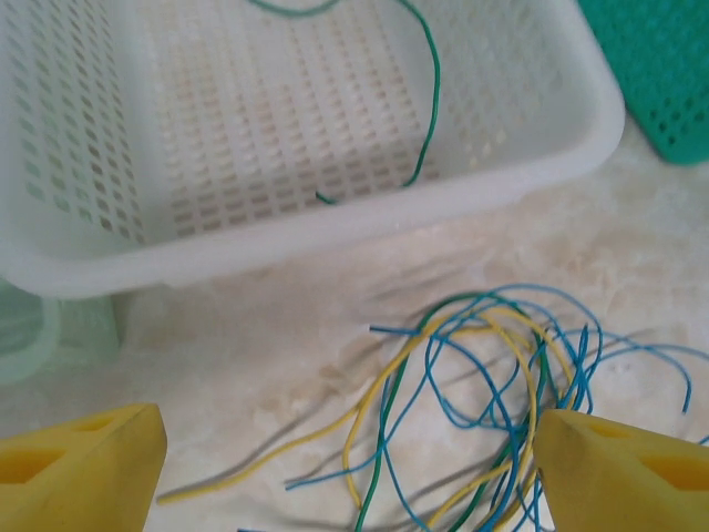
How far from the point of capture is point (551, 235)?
0.932ft

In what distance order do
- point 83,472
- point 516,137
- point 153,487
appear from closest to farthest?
point 83,472, point 153,487, point 516,137

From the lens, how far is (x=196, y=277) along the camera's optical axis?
0.156 m

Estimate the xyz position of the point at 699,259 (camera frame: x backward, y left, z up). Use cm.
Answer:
(-28.6, -23.4, 0.6)

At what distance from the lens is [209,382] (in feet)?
0.798

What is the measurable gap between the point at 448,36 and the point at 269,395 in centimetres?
24.2

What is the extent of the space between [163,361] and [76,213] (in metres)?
0.094

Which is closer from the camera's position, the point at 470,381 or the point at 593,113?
the point at 593,113

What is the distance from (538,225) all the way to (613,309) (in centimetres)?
7.0

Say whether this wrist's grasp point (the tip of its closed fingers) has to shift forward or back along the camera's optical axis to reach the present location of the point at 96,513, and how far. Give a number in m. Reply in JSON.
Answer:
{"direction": "back", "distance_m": 0.022}

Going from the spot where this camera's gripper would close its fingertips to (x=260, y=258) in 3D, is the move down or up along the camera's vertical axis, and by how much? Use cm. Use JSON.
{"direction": "up", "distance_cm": 3.8}

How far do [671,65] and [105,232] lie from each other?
33.4 centimetres

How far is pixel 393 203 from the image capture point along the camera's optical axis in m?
0.166

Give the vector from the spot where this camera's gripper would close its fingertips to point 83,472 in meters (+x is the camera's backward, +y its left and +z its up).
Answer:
(0.026, 0.042, 0.002)

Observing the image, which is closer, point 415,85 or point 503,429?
point 503,429

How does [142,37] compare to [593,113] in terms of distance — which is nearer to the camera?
[593,113]

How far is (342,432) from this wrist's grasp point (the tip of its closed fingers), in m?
0.157

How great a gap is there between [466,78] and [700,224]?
0.192 m

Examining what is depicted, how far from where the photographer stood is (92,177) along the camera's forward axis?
0.214m

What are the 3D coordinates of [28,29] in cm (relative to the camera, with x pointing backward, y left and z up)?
(-19.9, 14.7, 11.1)

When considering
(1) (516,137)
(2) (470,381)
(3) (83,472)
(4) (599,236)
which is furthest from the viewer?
(4) (599,236)

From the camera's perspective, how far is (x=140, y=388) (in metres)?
0.240

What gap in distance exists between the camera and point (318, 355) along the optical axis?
25.2 centimetres

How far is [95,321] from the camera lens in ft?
0.698

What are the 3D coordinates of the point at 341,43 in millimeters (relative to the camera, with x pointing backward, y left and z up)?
(-306, 4, 160)

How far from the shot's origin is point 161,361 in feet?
0.802

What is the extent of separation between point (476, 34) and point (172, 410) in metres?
0.271
